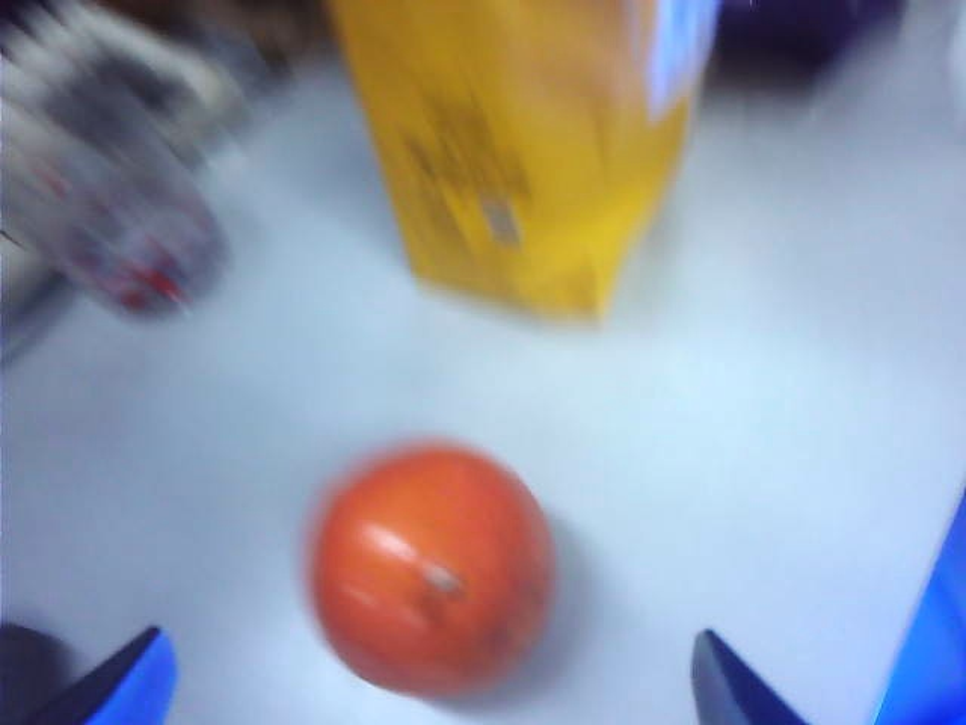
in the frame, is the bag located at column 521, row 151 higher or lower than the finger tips higher
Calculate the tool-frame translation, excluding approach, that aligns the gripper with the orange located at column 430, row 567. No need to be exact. left: 9 mm, then down: 57 mm
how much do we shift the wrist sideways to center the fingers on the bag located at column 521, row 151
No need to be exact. right: 16 mm
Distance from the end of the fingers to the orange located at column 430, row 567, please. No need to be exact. 90 mm
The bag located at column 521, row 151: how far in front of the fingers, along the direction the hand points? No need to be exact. 165 mm
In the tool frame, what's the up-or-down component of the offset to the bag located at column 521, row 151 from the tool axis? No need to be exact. up: 31 mm
